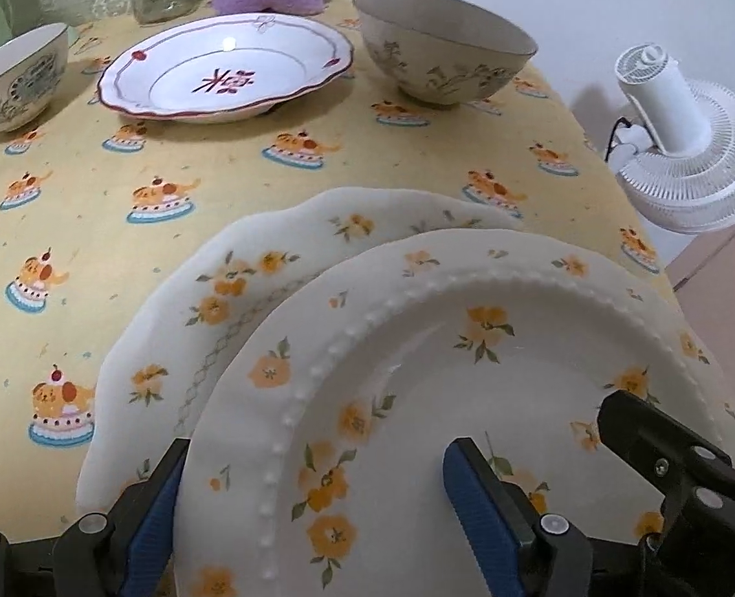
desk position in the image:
<71, 189>
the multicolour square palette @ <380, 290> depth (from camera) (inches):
not in the image
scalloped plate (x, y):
<213, 299>
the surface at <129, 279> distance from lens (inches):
6
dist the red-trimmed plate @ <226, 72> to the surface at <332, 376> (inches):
10
